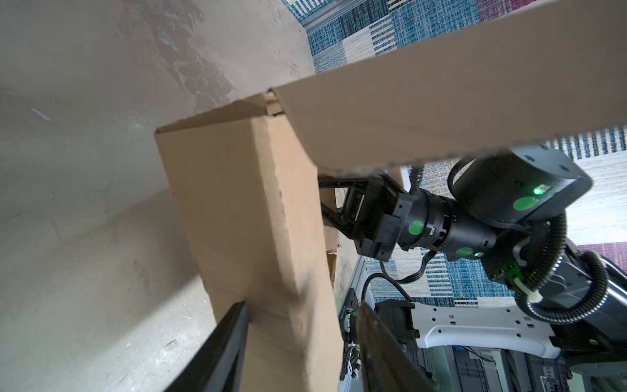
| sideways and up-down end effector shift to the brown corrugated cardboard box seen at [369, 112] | right 20 mm, up 78 mm |
